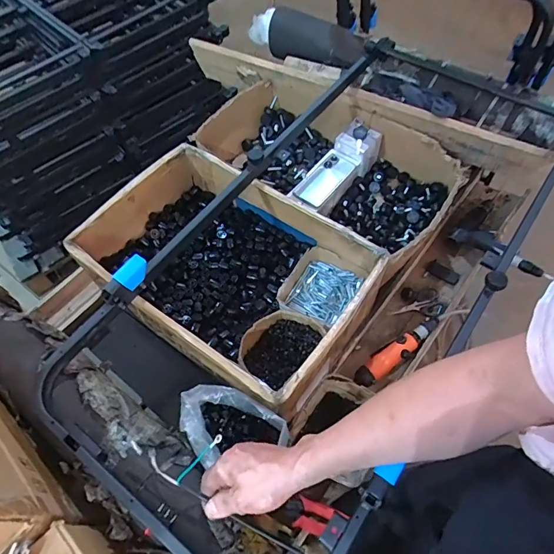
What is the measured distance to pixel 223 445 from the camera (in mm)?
680

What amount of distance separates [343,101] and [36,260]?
1.36 meters

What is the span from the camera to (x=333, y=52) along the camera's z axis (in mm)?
1164

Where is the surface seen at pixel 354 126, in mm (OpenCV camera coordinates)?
(194, -374, 1061)

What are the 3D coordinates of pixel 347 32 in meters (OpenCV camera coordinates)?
(0.200, -0.695, 1.214)

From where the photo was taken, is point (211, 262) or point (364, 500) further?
point (211, 262)

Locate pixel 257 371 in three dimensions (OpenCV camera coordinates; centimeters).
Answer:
(-3.7, 17.6, 79.8)

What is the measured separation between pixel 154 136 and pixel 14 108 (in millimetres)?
619

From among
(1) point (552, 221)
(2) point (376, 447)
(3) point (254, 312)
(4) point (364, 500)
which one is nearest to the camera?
(2) point (376, 447)

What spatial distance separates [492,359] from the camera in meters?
0.41

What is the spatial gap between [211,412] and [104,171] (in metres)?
1.35

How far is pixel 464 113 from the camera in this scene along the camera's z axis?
0.94 m

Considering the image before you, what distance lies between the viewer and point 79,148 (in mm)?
1557

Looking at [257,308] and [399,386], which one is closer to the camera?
[399,386]

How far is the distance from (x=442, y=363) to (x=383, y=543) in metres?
0.44

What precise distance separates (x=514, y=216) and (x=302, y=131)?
572 millimetres

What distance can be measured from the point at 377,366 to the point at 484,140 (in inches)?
21.00

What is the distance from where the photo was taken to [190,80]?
1939mm

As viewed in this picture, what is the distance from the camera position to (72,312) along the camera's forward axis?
3.252 feet

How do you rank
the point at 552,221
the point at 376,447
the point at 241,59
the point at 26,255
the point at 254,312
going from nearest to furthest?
the point at 376,447
the point at 254,312
the point at 552,221
the point at 241,59
the point at 26,255

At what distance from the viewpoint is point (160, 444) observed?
621mm

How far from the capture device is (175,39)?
1980 millimetres

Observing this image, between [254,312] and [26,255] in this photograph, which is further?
[26,255]
